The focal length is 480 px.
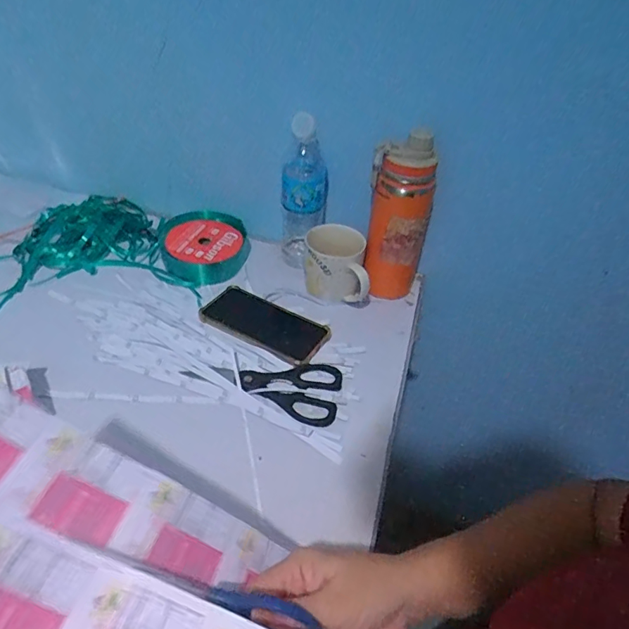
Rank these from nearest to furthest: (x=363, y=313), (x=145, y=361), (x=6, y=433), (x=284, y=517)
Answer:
(x=6, y=433), (x=284, y=517), (x=145, y=361), (x=363, y=313)

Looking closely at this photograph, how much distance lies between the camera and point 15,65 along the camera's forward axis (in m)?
0.75

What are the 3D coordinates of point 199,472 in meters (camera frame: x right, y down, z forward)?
(-0.117, 0.161, 0.486)

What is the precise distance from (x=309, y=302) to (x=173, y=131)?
360mm

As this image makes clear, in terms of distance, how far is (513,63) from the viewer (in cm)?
39.6

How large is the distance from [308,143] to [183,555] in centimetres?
52.3

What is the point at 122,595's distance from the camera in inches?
11.19

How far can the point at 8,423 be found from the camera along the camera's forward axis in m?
0.30

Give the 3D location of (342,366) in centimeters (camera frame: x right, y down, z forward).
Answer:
(3.5, 6.5, 60.1)

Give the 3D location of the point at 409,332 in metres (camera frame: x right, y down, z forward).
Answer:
(0.134, 0.025, 0.674)

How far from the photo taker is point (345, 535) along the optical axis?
45.4 centimetres

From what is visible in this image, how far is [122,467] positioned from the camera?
0.32m

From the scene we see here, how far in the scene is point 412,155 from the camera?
22.85 inches

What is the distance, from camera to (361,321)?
2.217 ft

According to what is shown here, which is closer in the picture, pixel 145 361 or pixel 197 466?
pixel 197 466

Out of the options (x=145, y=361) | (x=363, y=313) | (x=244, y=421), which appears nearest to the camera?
(x=244, y=421)

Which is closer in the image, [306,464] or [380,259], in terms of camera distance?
[306,464]

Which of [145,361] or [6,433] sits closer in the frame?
[6,433]

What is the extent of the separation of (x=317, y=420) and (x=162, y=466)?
17.2cm

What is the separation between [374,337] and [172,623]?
0.44 m

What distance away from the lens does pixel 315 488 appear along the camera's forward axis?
19.00 inches

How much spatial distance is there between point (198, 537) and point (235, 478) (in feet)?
0.50

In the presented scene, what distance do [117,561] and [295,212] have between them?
0.51 metres
